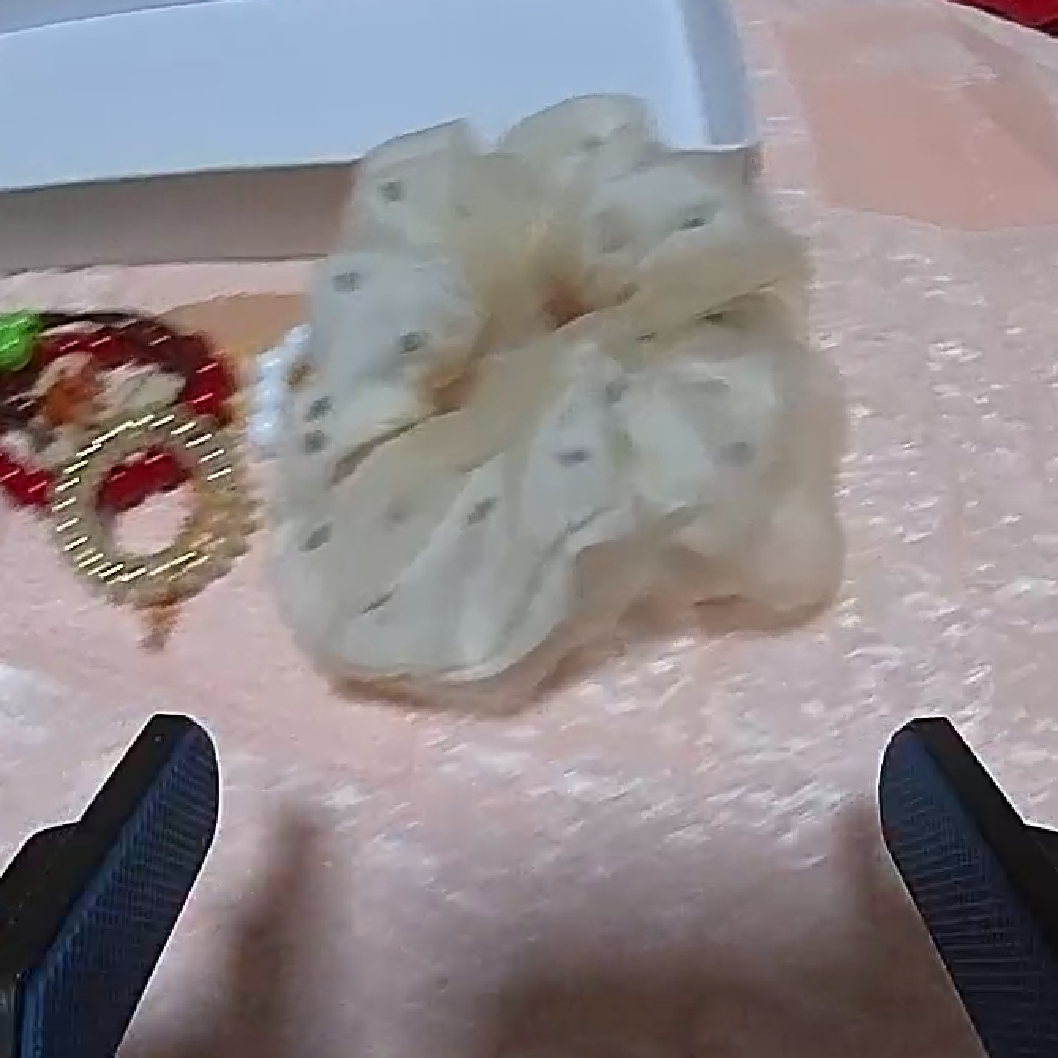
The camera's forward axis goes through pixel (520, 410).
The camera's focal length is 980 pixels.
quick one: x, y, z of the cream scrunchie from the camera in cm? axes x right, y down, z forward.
[0.5, -1.0, 15.5]

